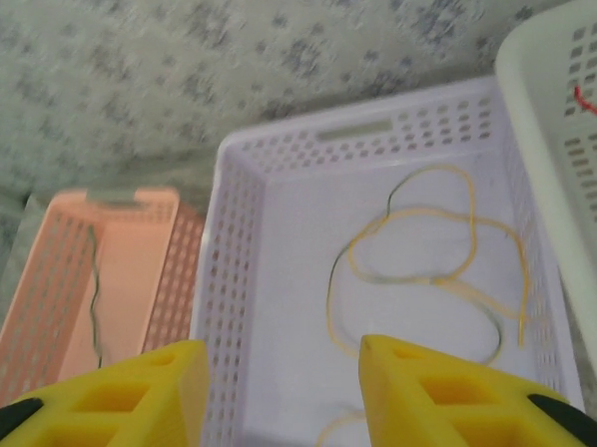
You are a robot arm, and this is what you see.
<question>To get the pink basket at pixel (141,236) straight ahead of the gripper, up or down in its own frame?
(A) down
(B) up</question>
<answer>(A) down</answer>
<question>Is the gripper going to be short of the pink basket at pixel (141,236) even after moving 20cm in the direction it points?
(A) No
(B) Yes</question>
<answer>(B) Yes</answer>
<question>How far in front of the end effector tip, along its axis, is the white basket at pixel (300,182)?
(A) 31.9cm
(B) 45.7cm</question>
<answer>(A) 31.9cm</answer>
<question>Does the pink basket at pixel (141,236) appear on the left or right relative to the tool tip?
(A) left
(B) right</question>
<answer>(A) left</answer>
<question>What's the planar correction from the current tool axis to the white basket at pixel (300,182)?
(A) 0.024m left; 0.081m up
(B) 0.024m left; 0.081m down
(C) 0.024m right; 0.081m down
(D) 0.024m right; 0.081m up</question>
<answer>(C) 0.024m right; 0.081m down</answer>
